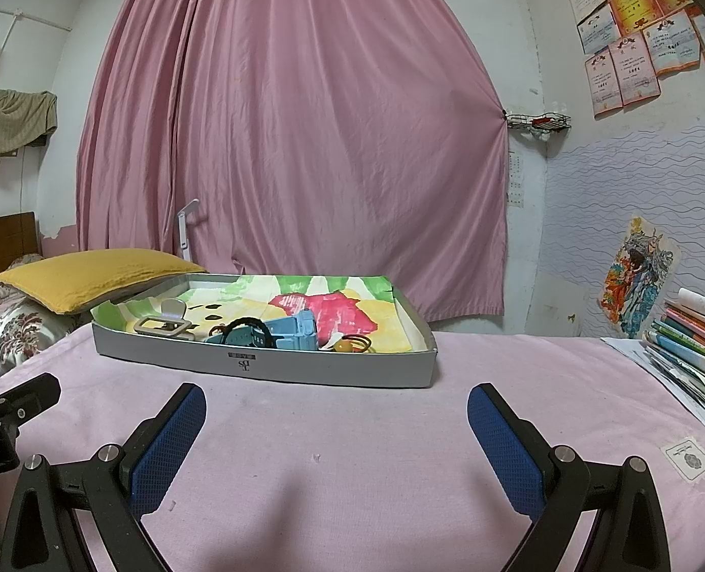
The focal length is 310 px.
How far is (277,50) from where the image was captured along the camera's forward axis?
1148mm

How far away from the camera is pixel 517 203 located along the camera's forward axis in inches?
51.68

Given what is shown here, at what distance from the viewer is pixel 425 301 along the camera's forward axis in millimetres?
1400

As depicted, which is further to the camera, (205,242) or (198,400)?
(205,242)

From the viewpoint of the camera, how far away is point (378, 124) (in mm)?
1218

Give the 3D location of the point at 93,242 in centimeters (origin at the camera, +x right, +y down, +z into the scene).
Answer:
(-163.9, -30.1, 146.4)

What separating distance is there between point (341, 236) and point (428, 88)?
793mm

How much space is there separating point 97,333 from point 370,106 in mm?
1320

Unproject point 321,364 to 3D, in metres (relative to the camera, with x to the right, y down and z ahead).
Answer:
(-0.025, 0.063, 0.244)

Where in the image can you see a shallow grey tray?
(331,369)

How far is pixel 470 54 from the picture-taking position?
43.65 inches

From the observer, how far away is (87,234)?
145.3 centimetres

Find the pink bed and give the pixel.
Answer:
[357, 462]

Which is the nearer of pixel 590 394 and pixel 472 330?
pixel 590 394

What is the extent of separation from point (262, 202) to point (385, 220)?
56.8 centimetres

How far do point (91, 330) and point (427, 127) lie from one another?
4.449 feet

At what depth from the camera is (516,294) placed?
4.599 ft

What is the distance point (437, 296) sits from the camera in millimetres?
1386

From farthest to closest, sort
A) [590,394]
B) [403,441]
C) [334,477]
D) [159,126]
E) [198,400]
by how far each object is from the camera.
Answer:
[159,126] → [590,394] → [403,441] → [334,477] → [198,400]
